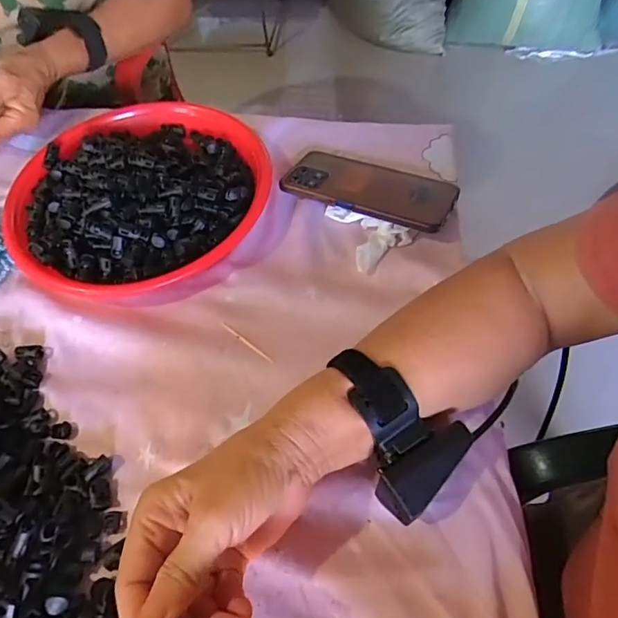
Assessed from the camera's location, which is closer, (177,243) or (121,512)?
(121,512)

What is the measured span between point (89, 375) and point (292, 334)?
0.549ft

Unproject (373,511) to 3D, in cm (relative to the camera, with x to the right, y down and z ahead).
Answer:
(4.3, 13.4, 31.9)

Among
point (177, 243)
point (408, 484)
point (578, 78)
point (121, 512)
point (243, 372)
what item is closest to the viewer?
point (408, 484)

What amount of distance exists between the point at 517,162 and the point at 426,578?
1.685 m

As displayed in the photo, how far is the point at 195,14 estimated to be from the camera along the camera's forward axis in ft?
6.316

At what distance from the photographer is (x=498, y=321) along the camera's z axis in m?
0.322

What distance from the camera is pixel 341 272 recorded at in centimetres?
42.5

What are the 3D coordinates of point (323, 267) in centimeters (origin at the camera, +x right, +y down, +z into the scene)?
(1.3, -3.8, 43.0)

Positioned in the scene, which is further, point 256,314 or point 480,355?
point 256,314

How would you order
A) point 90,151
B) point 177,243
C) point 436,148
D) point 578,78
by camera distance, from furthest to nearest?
point 578,78, point 436,148, point 90,151, point 177,243

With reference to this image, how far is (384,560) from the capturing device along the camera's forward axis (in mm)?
304

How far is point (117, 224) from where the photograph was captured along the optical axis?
418 millimetres

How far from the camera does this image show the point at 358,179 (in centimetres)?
46.2

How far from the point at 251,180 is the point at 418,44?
52.18 inches

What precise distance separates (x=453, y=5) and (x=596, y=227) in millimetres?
1457

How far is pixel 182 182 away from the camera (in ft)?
1.476

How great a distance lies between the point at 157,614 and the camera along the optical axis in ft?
0.747

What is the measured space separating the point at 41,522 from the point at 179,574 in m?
0.126

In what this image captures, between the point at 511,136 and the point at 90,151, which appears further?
the point at 511,136

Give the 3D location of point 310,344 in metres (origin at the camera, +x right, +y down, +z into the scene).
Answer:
(0.001, 0.029, 0.385)

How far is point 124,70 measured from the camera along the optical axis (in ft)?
2.157

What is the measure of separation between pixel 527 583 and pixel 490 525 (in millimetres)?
39
